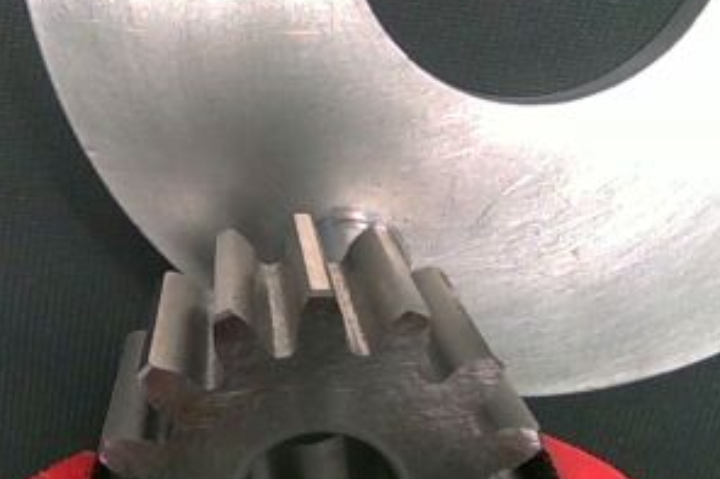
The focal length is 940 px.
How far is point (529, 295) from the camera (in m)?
0.134
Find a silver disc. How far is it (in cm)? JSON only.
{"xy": [628, 224], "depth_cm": 13.1}
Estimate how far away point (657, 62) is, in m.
0.125
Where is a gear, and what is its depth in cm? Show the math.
Position in the image: (319, 424)
Endpoints: (103, 448), (538, 448)
Apparent span = 538 - 103 = 435 px
True span: about 3.9 cm
Depth = focal length * true span / apparent span = 940 * 3.9 / 435 = 8.4 cm
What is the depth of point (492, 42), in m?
0.130
